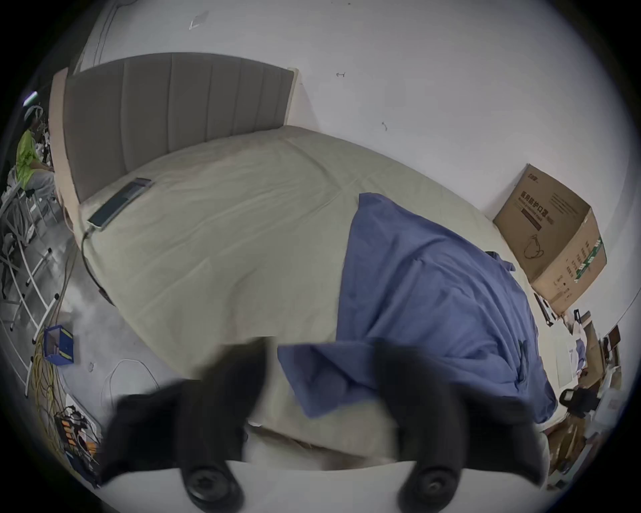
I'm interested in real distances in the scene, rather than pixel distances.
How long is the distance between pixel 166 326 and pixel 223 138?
2.306ft

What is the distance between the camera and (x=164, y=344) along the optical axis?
12.8 cm

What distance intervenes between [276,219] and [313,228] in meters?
0.062

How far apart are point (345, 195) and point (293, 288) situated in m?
0.279

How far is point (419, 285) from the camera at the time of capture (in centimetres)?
27.4

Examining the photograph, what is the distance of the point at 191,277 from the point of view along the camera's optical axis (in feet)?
0.609

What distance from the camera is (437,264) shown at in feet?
1.062

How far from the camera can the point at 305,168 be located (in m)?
0.479

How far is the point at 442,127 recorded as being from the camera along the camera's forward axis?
74.3 centimetres

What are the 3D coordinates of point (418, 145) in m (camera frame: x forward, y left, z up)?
(0.862, -0.555, 0.635)

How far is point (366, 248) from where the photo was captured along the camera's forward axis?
0.298 m

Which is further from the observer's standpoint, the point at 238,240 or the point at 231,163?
the point at 231,163

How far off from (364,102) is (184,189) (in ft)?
3.369

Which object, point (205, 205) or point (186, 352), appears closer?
point (186, 352)

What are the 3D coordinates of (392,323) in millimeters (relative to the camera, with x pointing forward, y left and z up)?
(214, -88, -81)

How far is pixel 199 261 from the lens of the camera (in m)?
0.203

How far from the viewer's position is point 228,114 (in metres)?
0.547

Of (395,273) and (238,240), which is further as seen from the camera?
(395,273)

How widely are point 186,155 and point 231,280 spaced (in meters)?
0.486

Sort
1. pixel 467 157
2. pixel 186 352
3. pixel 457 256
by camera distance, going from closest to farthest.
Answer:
pixel 186 352
pixel 457 256
pixel 467 157

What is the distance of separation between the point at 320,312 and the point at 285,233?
0.132 meters

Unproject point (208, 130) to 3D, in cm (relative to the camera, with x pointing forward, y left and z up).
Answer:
(51.2, 41.0, 46.5)

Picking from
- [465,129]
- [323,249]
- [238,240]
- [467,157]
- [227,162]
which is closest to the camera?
[238,240]
